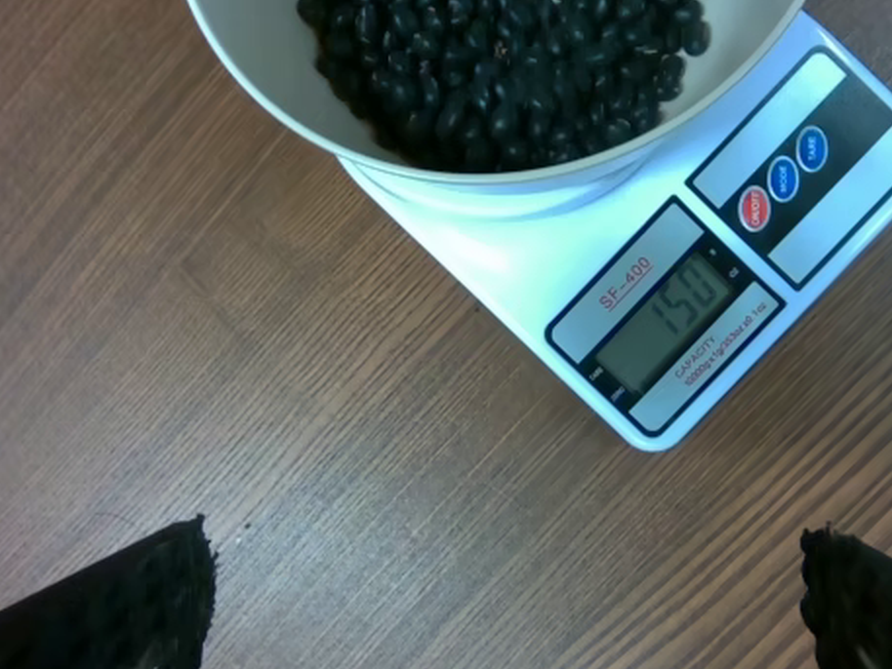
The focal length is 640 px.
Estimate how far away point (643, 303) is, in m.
0.22
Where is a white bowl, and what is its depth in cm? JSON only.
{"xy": [262, 41], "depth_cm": 17.8}
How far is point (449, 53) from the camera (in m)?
0.20
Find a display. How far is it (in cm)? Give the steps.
Position in the image: (680, 309)
Edge pixels: (615, 378), (715, 271)
Size in the image = √((715 − 615)² + (378 − 271)²) = 146 px
Real size ≈ 5.1 cm
Distance = focal length × real size ÷ size in the image = 640 × 5.1 ÷ 146 = 22.4 cm
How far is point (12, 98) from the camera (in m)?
0.28
